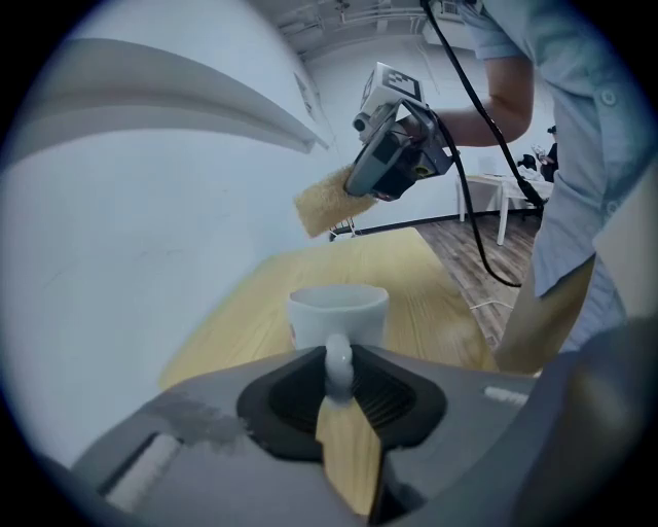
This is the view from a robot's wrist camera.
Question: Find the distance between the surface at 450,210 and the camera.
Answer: Roughly 239 centimeters.

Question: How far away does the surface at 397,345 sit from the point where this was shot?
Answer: It's about 18 centimeters away.

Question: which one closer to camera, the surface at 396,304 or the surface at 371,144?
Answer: The surface at 371,144 is closest.

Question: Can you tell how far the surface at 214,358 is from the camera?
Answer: I'd estimate 23 centimeters.

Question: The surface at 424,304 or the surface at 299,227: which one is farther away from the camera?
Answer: The surface at 299,227 is further away.

